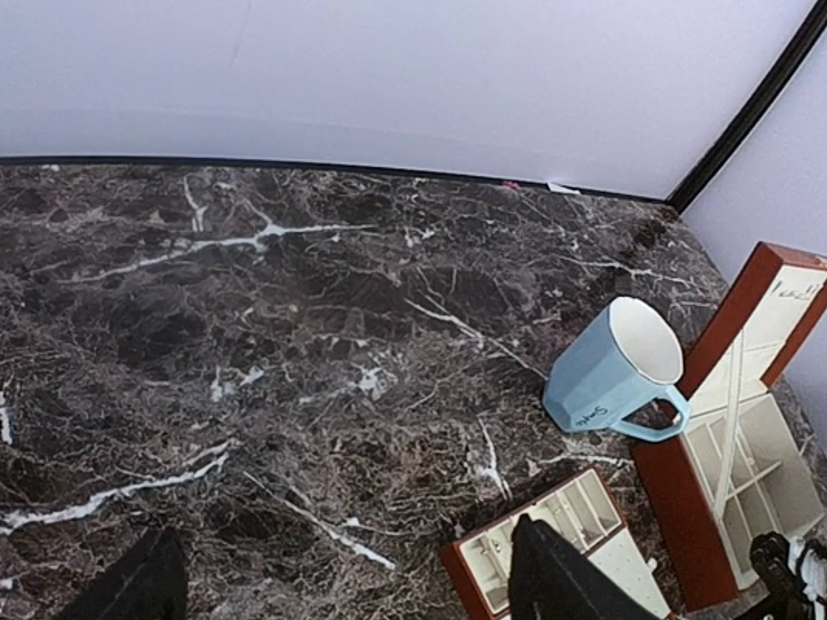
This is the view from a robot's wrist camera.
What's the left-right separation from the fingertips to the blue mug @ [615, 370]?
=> 201 mm to the right
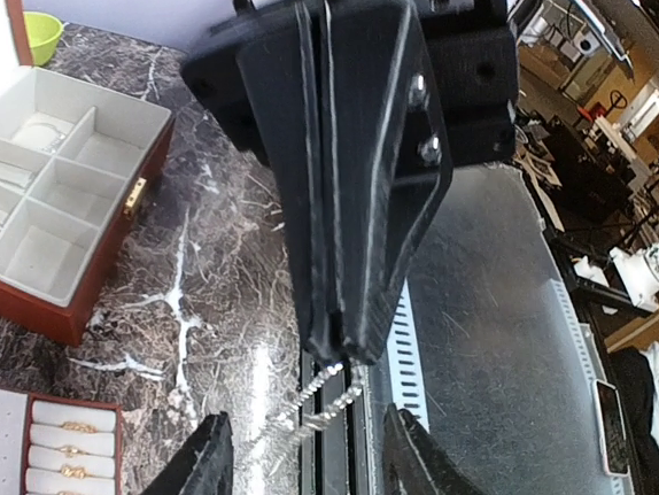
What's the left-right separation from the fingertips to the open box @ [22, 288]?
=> 174 mm to the left
